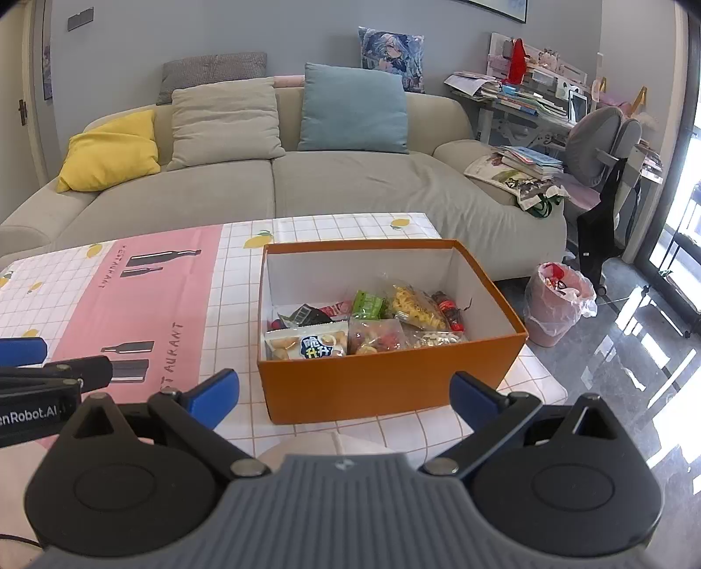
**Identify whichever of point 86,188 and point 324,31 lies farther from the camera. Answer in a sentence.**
I think point 324,31.

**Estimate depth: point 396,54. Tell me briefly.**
Close to 46.9 inches.

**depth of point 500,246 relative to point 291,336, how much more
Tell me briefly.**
22.4 inches behind.

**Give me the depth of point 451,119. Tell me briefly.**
52.8 inches from the camera.

